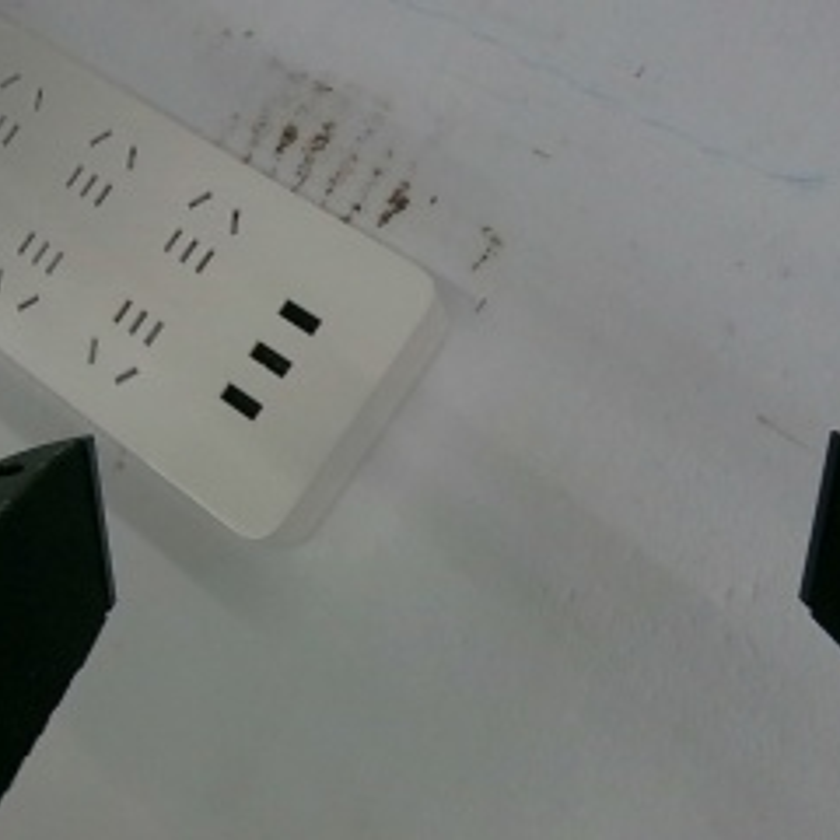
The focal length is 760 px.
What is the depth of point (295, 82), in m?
0.255
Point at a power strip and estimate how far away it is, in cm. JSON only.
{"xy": [208, 313], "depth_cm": 21.3}
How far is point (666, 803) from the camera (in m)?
0.192
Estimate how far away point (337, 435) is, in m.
0.198
